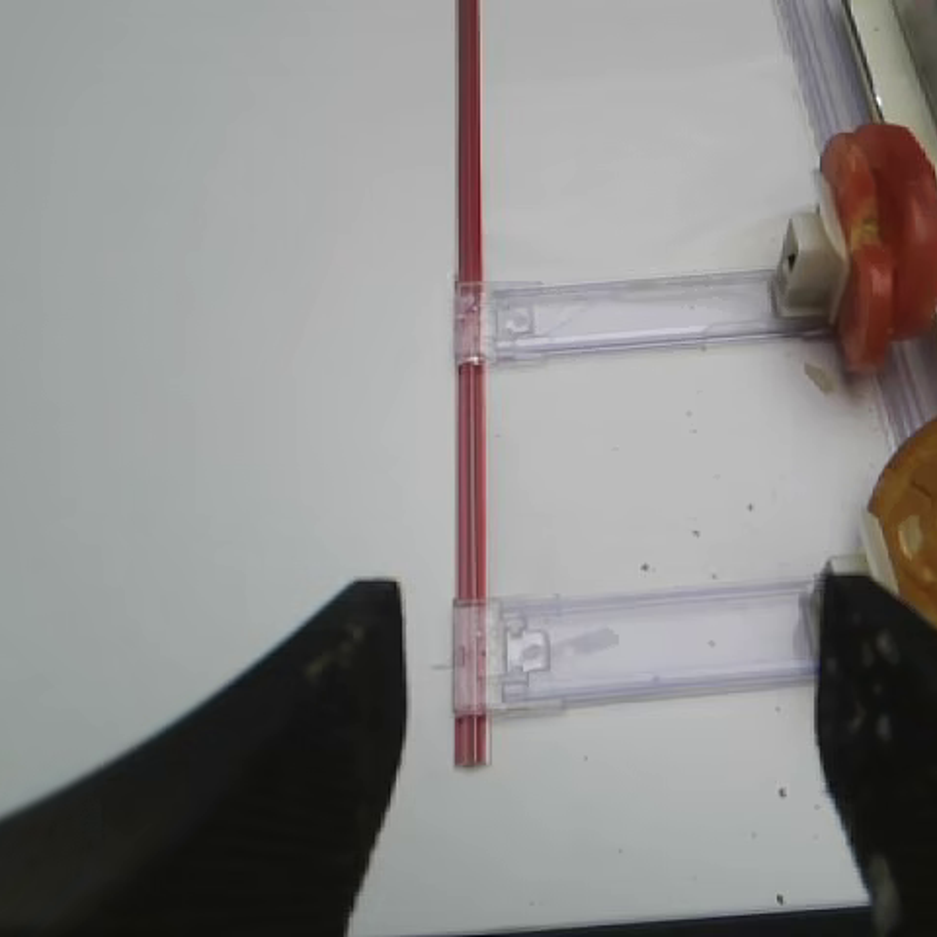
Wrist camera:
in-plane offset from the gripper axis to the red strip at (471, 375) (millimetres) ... left 51; down 49
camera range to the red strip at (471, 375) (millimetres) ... 376
